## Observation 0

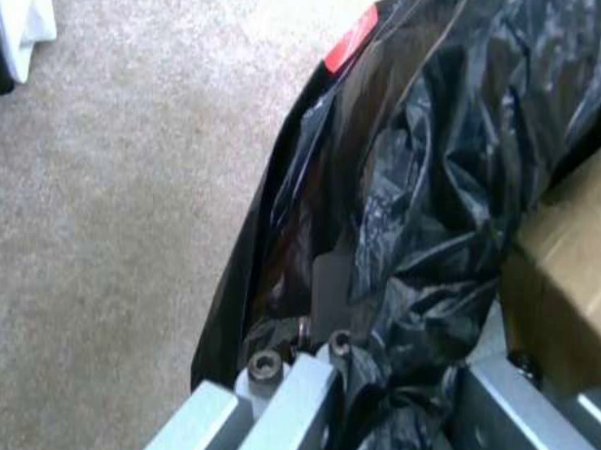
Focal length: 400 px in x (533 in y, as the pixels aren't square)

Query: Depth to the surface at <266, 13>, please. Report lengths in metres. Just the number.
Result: 0.635
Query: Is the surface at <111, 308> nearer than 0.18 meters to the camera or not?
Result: No.
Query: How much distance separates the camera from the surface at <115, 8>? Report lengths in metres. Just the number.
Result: 0.549
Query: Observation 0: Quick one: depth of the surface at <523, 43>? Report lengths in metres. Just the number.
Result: 0.072
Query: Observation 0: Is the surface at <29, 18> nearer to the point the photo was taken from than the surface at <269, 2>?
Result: Yes.
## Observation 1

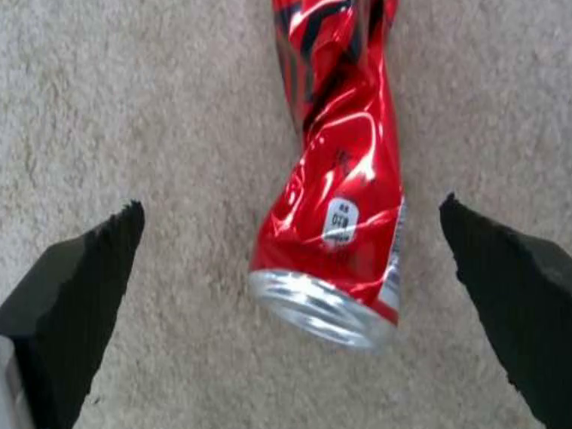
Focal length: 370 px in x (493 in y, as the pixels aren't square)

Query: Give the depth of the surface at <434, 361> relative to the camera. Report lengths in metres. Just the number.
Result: 0.158
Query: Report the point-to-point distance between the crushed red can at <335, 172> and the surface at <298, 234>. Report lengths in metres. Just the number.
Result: 0.020
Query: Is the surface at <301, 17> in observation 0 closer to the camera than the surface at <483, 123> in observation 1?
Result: No.
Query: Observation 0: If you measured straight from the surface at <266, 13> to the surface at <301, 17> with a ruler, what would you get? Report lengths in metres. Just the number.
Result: 0.060
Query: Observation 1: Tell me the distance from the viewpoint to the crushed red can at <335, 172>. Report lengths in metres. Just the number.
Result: 0.126
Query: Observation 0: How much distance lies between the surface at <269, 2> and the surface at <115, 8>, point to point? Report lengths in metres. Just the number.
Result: 0.225
